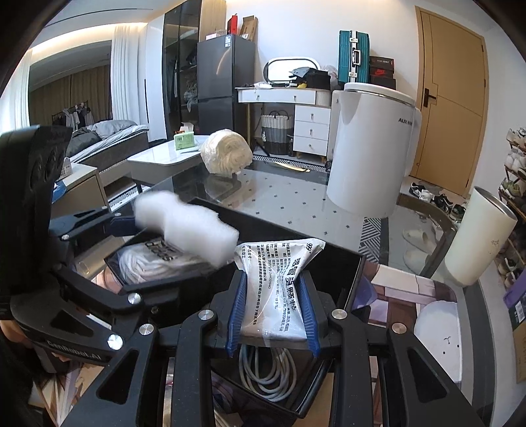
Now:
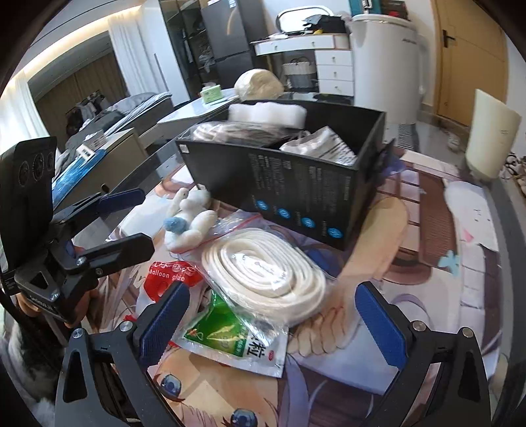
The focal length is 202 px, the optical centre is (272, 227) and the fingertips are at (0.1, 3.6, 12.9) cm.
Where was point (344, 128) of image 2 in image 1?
[317, 274]
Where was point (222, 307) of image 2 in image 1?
out of view
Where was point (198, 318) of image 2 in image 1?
out of view
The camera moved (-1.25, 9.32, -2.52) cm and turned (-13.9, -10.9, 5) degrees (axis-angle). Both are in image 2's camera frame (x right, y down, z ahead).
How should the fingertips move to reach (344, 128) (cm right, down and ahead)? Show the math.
Match in image 1: (317, 274)
Lens distortion: too large to triangulate
Depth by eye ≈ 18.4 cm
Right of the camera ≈ 7.5 cm
Down from the camera ≈ -10.4 cm
Offset = (right, down, depth) - fingertips = (7.5, -10.4, 18.4) - (0.1, 3.6, 12.9) = (7.4, -14.0, 5.5) cm
Between the fingers? no
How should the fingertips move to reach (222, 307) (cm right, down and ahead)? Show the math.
Match in image 1: out of view, so can't triangulate
Depth by eye ≈ 11.5 cm
Right of the camera ≈ -3.1 cm
Down from the camera ≈ 4.9 cm
Offset = (right, down, depth) - fingertips = (-3.1, 4.9, 11.5) - (0.1, 3.6, 12.9) = (-3.2, 1.3, -1.4) cm
Between the fingers? maybe
